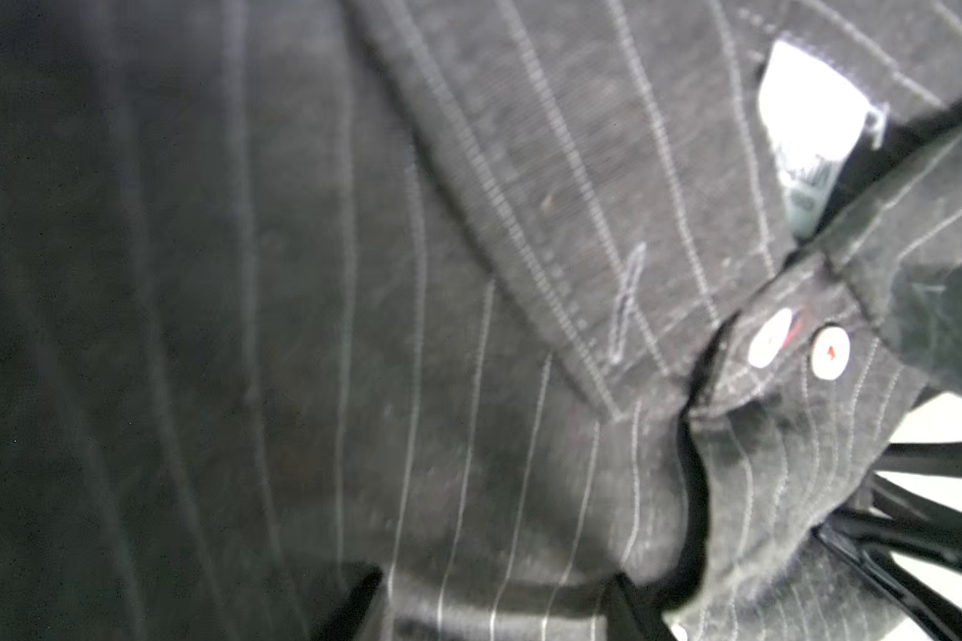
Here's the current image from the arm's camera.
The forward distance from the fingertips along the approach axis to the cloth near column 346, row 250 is 9 mm.
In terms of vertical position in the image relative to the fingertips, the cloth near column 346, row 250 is further up.
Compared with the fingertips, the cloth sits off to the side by 24 mm left.
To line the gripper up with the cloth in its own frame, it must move 69 mm up.
